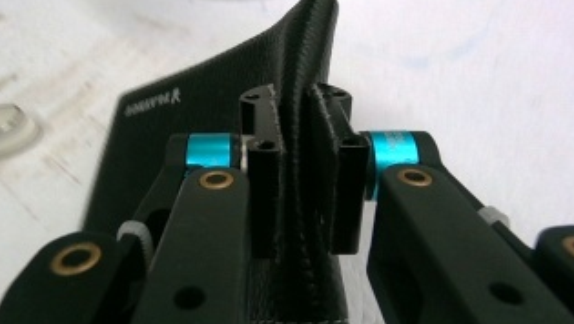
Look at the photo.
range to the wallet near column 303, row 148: 11.5 centimeters
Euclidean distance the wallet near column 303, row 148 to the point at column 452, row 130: 8.2 centimeters
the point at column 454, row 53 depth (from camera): 18.8 centimeters
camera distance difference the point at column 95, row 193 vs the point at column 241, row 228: 10.1 centimeters
